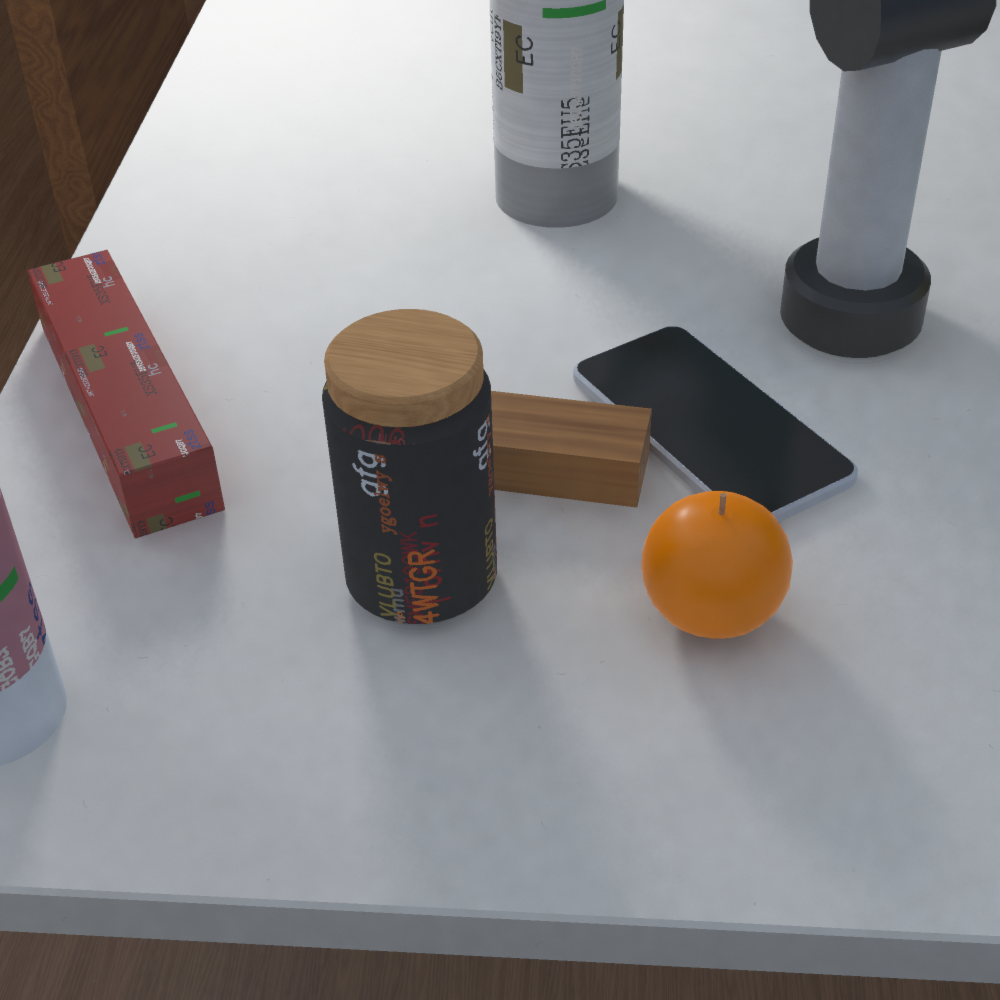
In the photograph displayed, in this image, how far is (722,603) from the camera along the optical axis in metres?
0.619

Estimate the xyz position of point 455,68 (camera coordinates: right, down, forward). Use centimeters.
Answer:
(-3.2, -30.6, 107.1)

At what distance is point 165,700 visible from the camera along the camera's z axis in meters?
0.636

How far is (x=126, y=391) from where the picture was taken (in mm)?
731

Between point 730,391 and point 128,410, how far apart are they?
0.982 feet

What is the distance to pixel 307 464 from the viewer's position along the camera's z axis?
0.749m

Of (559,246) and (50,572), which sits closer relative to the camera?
(50,572)

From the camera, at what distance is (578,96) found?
0.854m

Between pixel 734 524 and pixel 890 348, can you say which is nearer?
pixel 734 524

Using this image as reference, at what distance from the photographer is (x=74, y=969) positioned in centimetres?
138.5

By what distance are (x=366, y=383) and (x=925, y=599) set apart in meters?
0.269

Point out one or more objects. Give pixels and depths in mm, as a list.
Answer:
- block (569, 448): 710 mm
- phone (717, 423): 752 mm

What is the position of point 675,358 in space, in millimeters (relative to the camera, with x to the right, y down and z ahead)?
(92, -74, 794)

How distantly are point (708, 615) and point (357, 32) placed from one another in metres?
0.661

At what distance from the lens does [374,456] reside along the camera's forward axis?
0.597 m

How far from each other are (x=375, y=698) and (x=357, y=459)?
10.4 centimetres

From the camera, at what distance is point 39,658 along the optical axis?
0.603 metres

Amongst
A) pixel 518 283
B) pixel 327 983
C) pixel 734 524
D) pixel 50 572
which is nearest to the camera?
pixel 734 524
